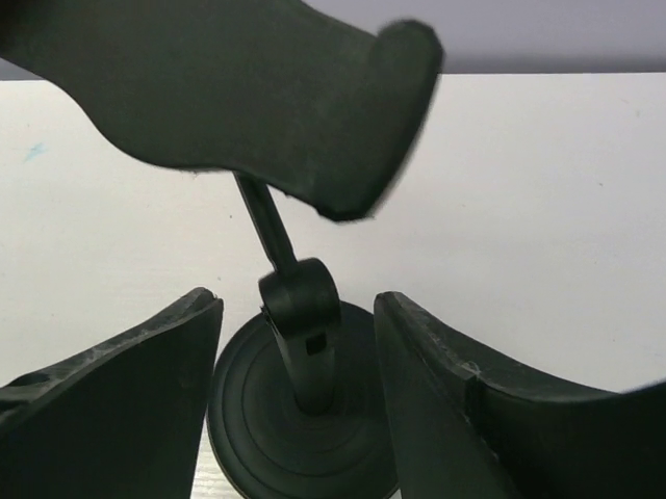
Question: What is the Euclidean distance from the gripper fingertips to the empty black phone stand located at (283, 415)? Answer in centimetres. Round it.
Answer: About 10 centimeters.

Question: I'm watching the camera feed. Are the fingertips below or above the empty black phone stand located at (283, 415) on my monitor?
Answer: Above.

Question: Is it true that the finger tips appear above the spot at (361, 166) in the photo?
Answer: No.

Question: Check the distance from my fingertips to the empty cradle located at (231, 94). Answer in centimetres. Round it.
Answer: About 9 centimeters.

